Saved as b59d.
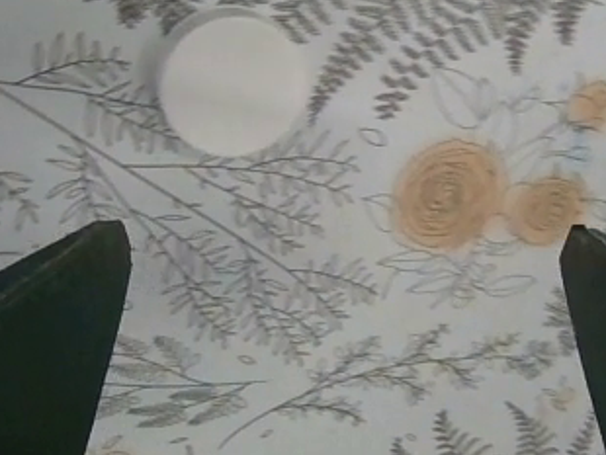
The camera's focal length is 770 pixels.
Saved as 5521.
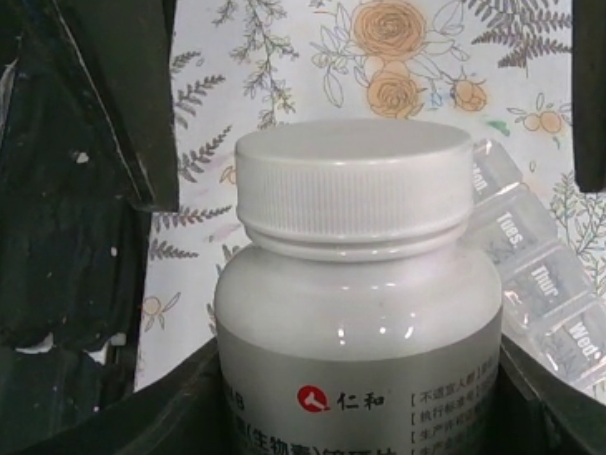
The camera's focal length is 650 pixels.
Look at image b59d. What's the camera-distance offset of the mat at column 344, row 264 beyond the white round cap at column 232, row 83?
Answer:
5.3 cm.
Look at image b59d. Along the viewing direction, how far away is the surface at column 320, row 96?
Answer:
21.8 cm.
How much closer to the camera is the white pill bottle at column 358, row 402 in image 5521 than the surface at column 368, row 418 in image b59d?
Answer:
18.8 cm.
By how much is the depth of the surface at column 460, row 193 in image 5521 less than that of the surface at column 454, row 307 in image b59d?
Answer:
17.2 cm.
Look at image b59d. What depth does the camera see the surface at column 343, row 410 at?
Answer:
27.8 cm.
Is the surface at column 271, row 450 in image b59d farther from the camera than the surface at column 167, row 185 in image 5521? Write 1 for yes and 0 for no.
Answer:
1
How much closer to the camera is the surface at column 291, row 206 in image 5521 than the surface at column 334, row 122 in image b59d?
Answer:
12.8 cm.
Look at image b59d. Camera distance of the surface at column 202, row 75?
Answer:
19.1 cm.
